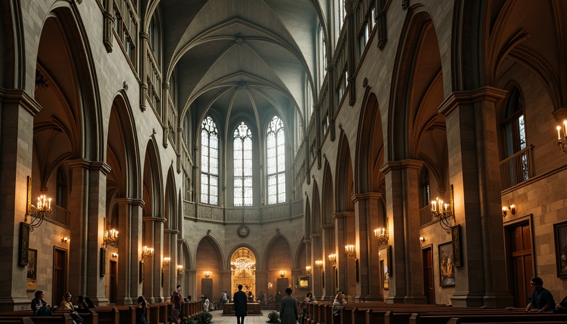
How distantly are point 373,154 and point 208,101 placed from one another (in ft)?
70.2

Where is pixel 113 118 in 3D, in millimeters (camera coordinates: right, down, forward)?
(-5632, -1447, 19640)

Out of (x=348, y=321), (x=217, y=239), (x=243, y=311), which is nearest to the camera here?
(x=348, y=321)

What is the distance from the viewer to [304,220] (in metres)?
37.5

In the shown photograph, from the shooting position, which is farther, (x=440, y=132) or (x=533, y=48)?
(x=440, y=132)

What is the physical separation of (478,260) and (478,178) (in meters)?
1.38

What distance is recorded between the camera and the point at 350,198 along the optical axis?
24929mm

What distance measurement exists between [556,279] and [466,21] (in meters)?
6.85

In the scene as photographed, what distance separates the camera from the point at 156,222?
25.3m

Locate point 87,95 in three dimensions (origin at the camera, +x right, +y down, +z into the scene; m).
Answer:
(-4.97, -1.68, 14.96)

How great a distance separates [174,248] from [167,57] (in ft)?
31.8

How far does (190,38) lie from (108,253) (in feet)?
36.9

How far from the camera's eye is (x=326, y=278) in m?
27.8

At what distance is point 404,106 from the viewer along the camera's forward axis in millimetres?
15417

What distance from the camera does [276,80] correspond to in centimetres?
3637

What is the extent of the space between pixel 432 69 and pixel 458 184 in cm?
577

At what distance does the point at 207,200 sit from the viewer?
135ft

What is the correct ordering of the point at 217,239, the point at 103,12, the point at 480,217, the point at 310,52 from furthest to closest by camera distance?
the point at 217,239 > the point at 310,52 > the point at 103,12 > the point at 480,217

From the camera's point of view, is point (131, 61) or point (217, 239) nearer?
point (131, 61)

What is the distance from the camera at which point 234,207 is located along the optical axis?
41778 millimetres

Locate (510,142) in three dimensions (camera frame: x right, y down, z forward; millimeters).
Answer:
(6303, -550, 17420)

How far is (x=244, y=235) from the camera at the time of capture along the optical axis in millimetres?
41198

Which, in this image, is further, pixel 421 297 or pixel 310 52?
pixel 310 52
